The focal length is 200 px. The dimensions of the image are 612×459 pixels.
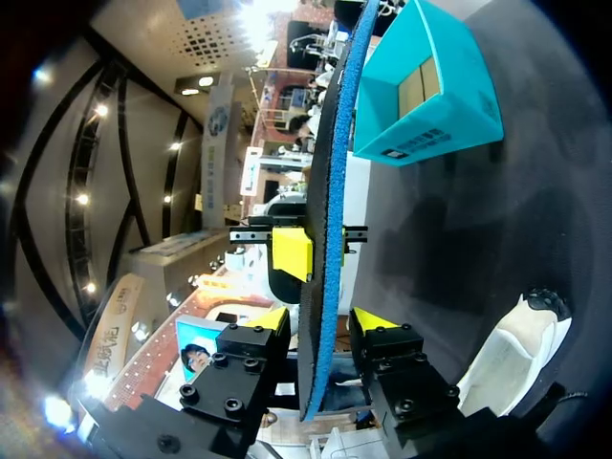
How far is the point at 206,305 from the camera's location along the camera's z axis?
3.904m

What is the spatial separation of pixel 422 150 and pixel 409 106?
0.682ft

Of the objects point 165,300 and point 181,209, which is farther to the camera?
point 181,209

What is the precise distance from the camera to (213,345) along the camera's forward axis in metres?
1.148

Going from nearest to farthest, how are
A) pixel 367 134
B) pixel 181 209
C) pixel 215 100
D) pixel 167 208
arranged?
pixel 367 134 < pixel 215 100 < pixel 167 208 < pixel 181 209

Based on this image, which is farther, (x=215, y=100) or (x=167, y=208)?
(x=167, y=208)

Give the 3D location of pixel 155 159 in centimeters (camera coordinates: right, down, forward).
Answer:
(-481.4, -222.2, 410.3)

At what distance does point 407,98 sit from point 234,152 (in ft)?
21.960

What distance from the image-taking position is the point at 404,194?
502 mm

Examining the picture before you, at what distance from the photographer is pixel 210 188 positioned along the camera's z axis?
233.39 inches

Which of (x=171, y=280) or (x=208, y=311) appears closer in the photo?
(x=208, y=311)

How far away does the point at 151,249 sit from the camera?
434.7 centimetres

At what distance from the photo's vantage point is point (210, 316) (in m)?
3.681

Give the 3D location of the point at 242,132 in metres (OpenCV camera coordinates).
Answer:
(-2.595, -3.438, 5.760)

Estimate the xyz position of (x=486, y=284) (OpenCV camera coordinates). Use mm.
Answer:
(251, 75, 221)

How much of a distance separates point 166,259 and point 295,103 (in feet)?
19.168

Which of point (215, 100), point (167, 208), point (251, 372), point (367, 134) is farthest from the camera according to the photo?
point (167, 208)

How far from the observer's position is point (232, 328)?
0.082 metres

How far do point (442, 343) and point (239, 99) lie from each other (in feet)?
23.201

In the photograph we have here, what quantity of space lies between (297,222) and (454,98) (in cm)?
24.0

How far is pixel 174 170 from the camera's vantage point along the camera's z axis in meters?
5.043

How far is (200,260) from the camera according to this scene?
5.412 meters

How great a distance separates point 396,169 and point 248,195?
651.9 centimetres
